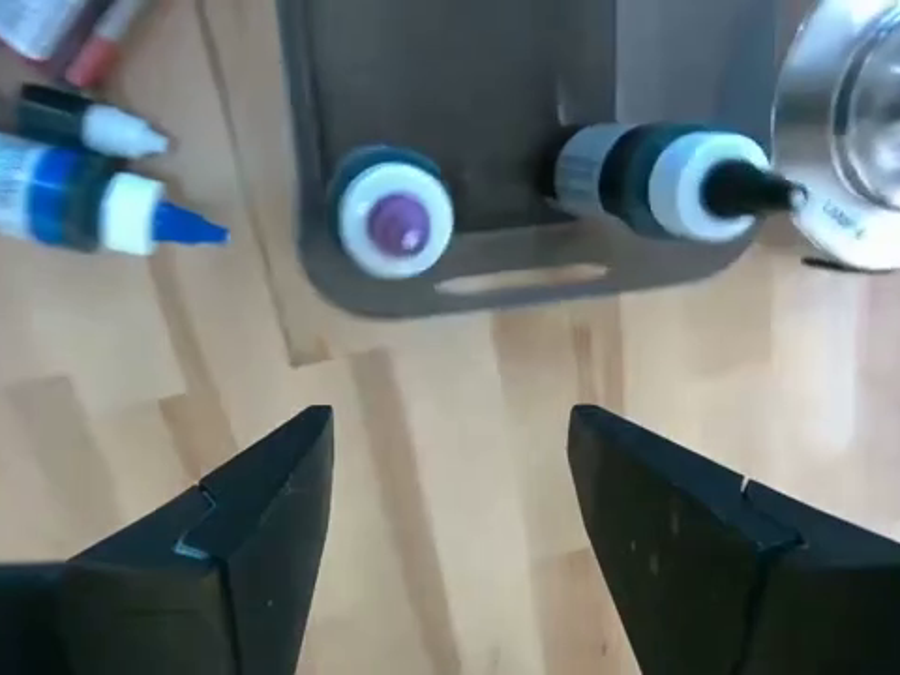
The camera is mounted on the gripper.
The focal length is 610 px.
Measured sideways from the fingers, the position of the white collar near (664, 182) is 5.8 centimeters to the right.
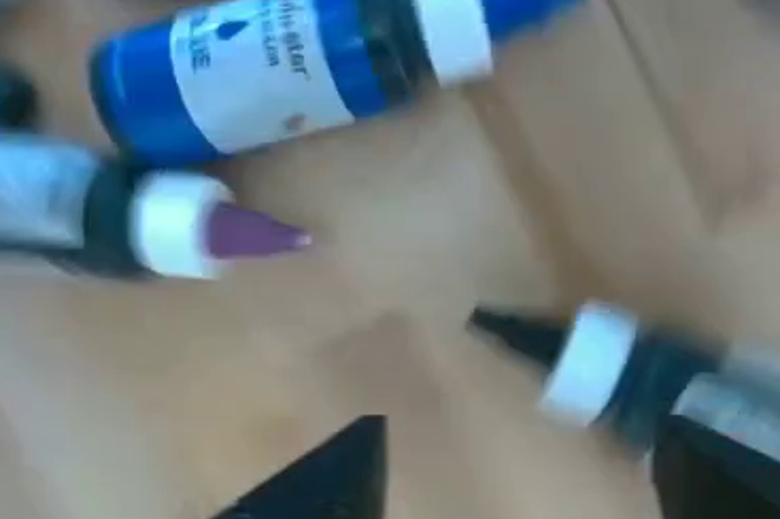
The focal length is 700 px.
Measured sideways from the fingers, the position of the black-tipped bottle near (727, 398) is 5.9 centimeters to the right.
